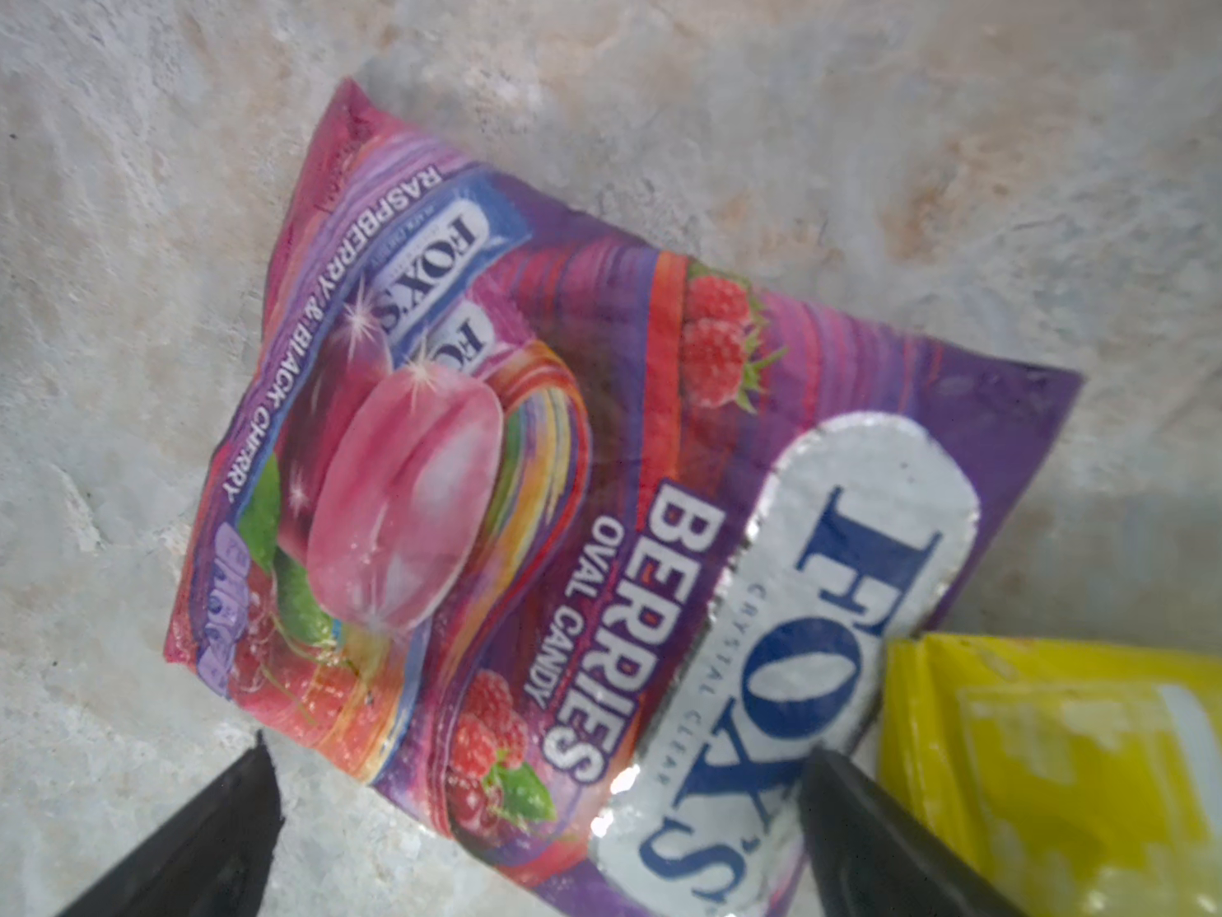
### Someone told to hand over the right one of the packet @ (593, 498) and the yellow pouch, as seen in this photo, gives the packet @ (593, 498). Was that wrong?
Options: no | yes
yes

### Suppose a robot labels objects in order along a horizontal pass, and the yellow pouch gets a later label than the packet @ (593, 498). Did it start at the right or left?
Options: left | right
left

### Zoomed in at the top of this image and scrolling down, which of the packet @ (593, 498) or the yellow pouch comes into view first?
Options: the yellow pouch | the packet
the packet

